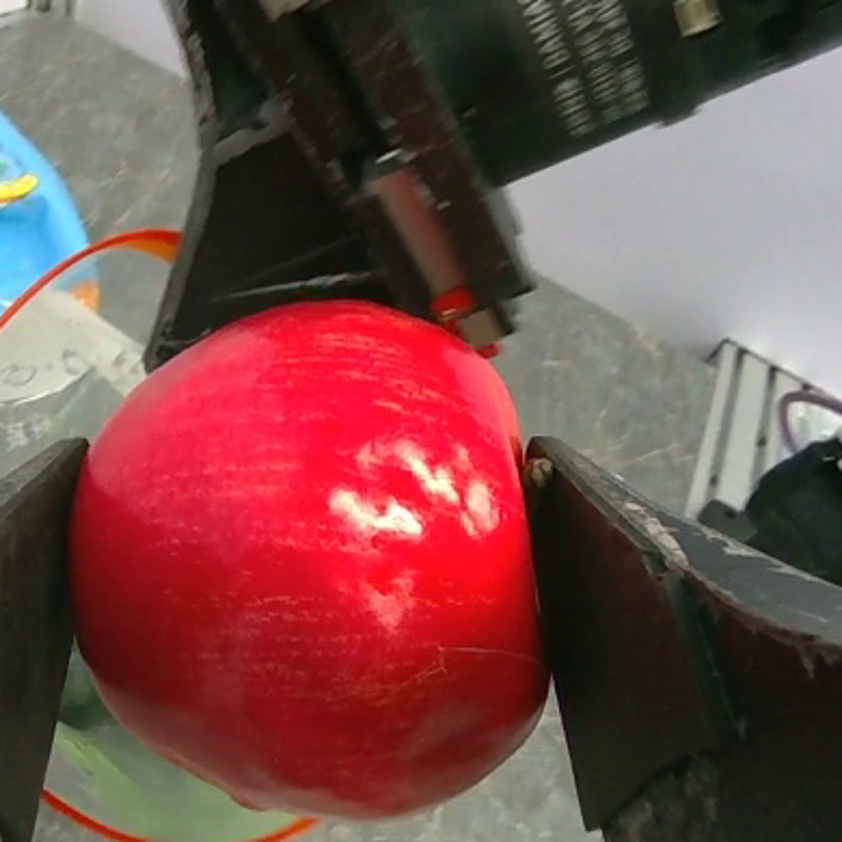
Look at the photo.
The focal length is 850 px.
### How broad is the red apple?
The red apple is approximately 64 millimetres in width.

